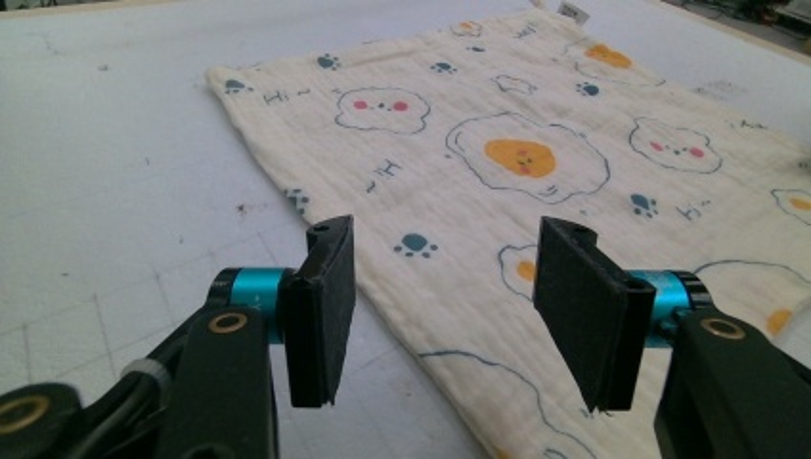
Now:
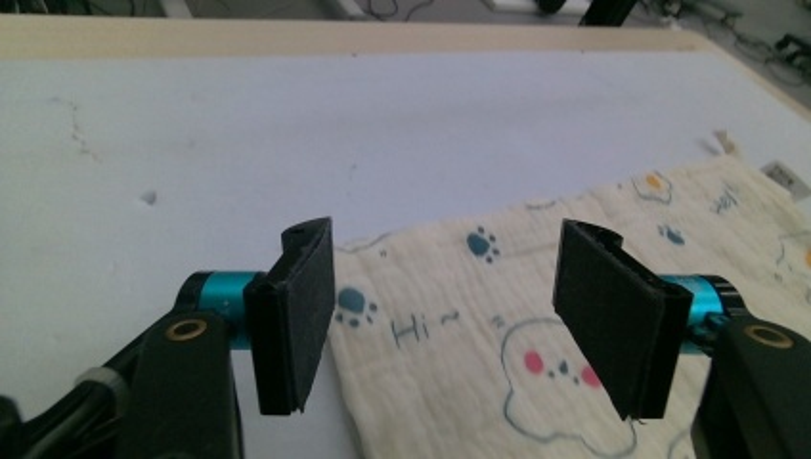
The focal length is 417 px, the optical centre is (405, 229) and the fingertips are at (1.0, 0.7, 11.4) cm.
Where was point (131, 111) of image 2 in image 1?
[84, 34]
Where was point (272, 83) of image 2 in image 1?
[180, 13]
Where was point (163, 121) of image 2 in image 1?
[107, 37]
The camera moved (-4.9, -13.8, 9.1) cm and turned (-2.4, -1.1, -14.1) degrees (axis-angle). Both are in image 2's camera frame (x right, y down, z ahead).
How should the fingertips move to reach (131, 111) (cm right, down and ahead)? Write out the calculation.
In image 1: (84, 34)
Lens distortion: small
With the camera's turn undone = (84, 34) rotated by (2.4, 1.1, 14.1) degrees = (148, -58)
Shift in y = -58 - 111 = -169 px
Pixels from centre = -58 - 229 = -287 px
Depth = (focal length * move down - pixels from centre * move ahead) / shift = (417 * (-13.8) - (-287) * 9.1) / (-169) = (-5754.6 - (-2611.7)) / (-169) = -3142.9 / (-169) = 18.6 cm
Right of the camera ≈ -12.4 cm
Down from the camera ≈ -5.3 cm
Offset = (right, down, depth) - fingertips = (-12.4, -5.3, 18.6) - (1.0, 0.7, 11.4) = (-13.4, -6.0, 7.2) cm
Would the fingertips close on that exact spot? no
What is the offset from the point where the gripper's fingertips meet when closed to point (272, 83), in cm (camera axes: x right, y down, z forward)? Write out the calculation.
In image 1: (180, 13)
Lens distortion: small
With the camera's turn undone = (180, 13) rotated by (2.4, 1.1, 14.1) degrees = (247, -56)
Shift in y = -56 - 83 = -139 px
Pixels from centre = -56 - 229 = -285 px
Depth = (focal length * move down - pixels from centre * move ahead) / shift = (417 * (-13.8) - (-285) * 9.1) / (-139) = (-5754.6 - (-2593.5)) / (-139) = -3161.1 / (-139) = 22.7 cm
Right of the camera = (x - centre x) * depth / focal length = (272 - 405) * 22.7 / 417 = -7.2 cm
Down from the camera = (y - centre y) * depth / focal length = (83 - 229) * 22.7 / 417 = -7.9 cm
Offset = (right, down, depth) - fingertips = (-7.2, -7.9, 22.7) - (1.0, 0.7, 11.4) = (-8.2, -8.6, 11.3) cm
Would the fingertips close on that exact spot? no
